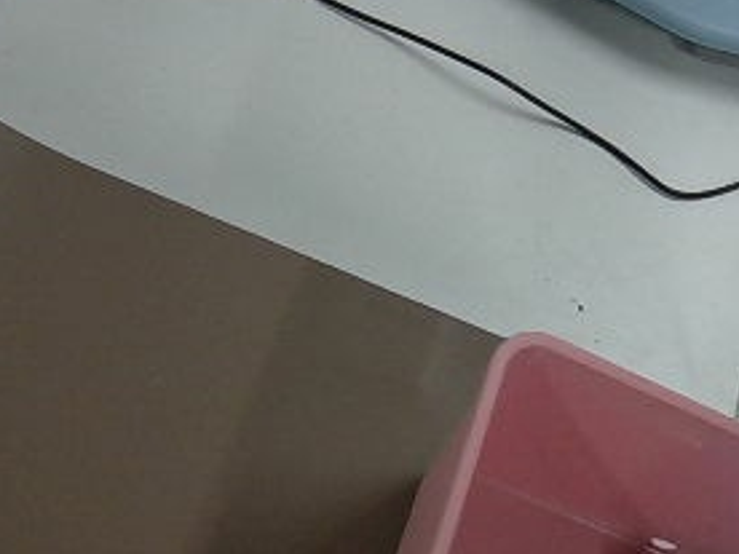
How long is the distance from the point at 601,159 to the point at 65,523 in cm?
34.5

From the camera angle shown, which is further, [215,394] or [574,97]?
[574,97]

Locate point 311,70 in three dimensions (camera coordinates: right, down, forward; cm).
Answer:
(-2.7, -9.9, 61.4)

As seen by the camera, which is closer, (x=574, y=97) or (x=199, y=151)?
(x=199, y=151)

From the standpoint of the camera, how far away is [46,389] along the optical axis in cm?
41.4

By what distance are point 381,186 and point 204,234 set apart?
0.543 feet

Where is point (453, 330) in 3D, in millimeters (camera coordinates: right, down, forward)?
(31, 19, 453)

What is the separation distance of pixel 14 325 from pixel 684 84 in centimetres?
39.4

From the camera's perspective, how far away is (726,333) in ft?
1.99

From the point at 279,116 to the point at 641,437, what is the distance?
29.1 cm

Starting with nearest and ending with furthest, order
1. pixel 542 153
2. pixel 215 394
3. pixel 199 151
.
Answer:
pixel 215 394 → pixel 199 151 → pixel 542 153

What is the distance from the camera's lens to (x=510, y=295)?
589mm

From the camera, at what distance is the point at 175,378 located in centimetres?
42.4

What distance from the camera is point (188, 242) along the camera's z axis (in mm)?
445

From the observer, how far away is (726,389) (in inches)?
23.40

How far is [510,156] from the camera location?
0.62 m

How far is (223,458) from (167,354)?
40mm

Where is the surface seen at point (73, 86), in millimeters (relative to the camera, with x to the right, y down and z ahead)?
(-130, -84, 581)

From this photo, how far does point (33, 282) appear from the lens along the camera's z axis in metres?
0.43

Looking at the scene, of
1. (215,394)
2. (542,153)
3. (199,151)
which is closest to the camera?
(215,394)

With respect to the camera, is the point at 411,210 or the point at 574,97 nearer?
the point at 411,210

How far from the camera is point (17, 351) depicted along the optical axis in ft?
1.37

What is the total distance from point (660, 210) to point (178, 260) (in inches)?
11.26
